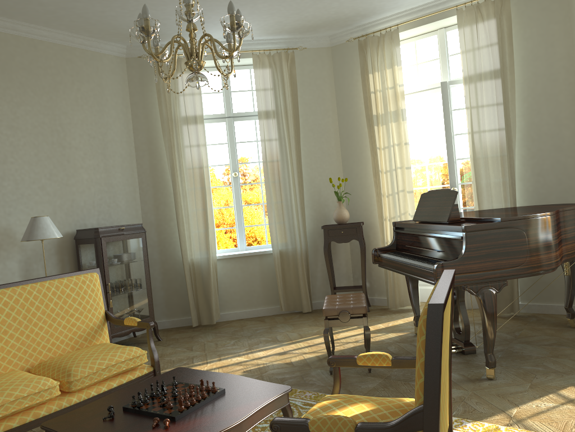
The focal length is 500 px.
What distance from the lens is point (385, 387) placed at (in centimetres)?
373

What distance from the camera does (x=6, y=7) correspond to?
4.84 metres

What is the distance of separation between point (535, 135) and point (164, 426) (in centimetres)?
478

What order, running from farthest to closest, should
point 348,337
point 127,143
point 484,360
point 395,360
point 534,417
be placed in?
point 127,143 > point 348,337 > point 484,360 > point 534,417 > point 395,360

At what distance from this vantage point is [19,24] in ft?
17.1

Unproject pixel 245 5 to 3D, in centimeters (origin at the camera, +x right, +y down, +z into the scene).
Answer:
(-45, -225, 534)

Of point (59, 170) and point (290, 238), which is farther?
point (290, 238)

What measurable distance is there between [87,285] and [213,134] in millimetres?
3562

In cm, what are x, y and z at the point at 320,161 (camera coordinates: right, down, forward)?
(44, -73, 670)

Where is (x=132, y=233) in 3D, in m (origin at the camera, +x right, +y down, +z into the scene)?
(-1.74, 0.19, 5.60)

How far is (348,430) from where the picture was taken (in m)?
1.59

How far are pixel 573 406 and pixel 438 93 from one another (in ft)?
13.5

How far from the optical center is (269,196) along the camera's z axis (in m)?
6.43

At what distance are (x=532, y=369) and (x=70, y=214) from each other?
4832mm

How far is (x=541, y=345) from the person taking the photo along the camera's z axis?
4349 mm

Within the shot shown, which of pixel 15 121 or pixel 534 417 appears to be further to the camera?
pixel 15 121

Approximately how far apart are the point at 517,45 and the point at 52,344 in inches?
207

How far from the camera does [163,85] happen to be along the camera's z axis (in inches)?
244

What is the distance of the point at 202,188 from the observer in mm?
6232

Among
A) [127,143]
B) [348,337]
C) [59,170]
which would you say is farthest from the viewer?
[127,143]

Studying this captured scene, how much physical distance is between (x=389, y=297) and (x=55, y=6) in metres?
4.89

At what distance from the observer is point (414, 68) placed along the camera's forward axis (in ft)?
20.9

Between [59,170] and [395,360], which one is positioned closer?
[395,360]
